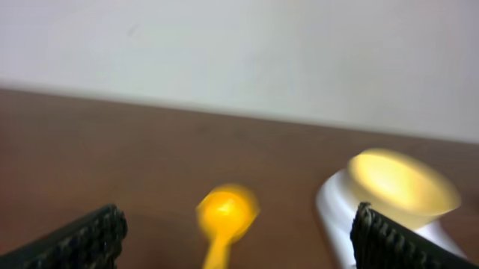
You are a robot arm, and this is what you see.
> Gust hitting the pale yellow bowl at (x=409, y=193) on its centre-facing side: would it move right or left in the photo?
Right.
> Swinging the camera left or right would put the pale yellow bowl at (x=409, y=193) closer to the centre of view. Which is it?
Right.
